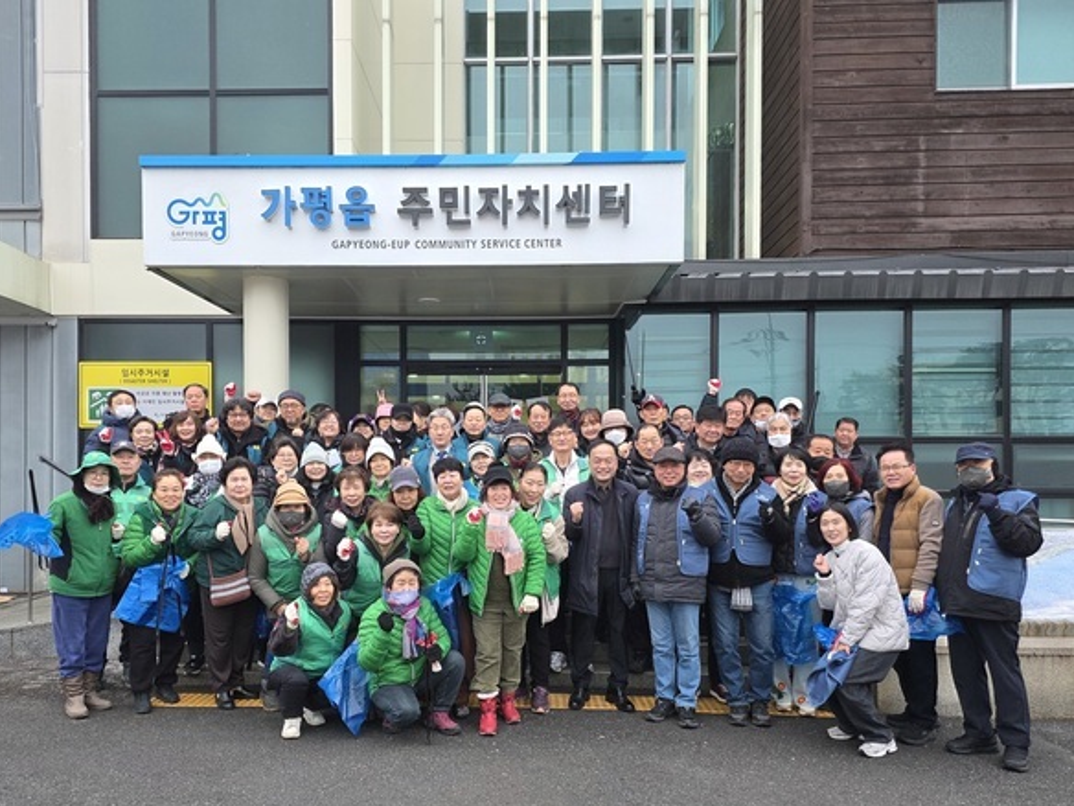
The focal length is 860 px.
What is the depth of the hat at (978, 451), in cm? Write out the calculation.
Opposite edges: (955, 457), (996, 451)
Physical span ≈ 21.7 cm
Span in pixels = sqrt((996 - 955)^2 + (457 - 451)^2) = 41 px
Depth = focal length * physical span / span in pixels = 860 * 21.7 / 41 = 455.2 cm
